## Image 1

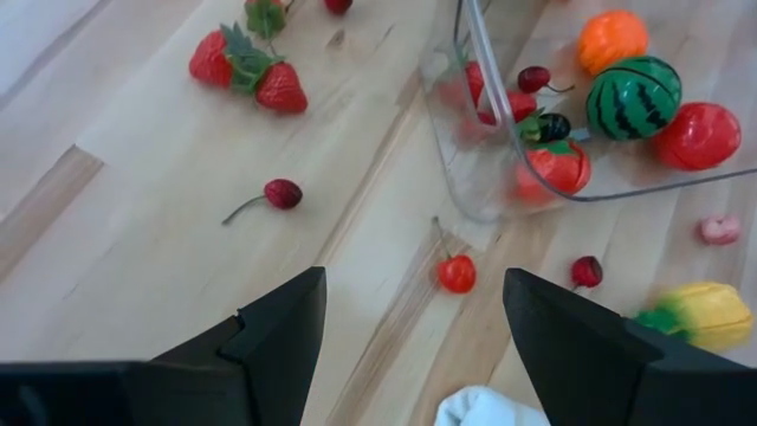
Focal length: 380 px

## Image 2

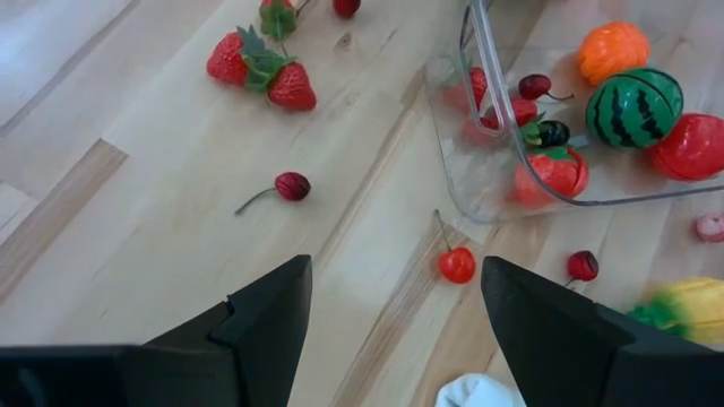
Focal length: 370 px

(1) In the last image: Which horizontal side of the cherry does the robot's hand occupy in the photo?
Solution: left
